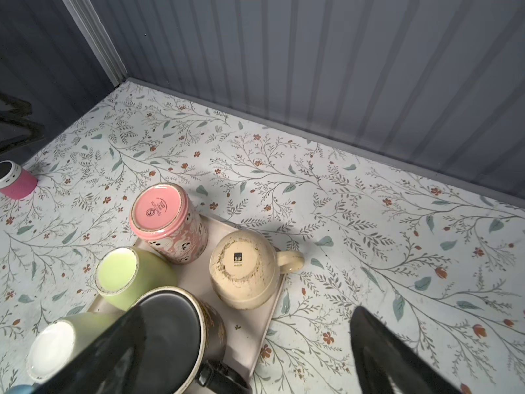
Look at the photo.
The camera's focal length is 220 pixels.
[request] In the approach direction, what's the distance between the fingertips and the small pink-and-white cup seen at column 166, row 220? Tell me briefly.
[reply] It's 18.4 centimetres.
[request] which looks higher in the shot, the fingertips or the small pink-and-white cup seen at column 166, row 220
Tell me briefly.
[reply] In the shot, the small pink-and-white cup seen at column 166, row 220 appears higher than the fingertips.
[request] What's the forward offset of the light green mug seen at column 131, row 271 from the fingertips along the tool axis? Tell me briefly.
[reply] About 14.4 centimetres along the axis.
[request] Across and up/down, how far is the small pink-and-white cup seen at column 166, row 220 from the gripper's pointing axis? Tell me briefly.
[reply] Go 11.3 centimetres left and 7.3 centimetres down.
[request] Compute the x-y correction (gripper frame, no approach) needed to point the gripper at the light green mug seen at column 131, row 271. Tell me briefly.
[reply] Shift 15.1 centimetres left and 11.9 centimetres down.
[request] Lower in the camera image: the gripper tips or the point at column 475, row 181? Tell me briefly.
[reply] In the camera image, the gripper tips appear lower than the point at column 475, row 181.
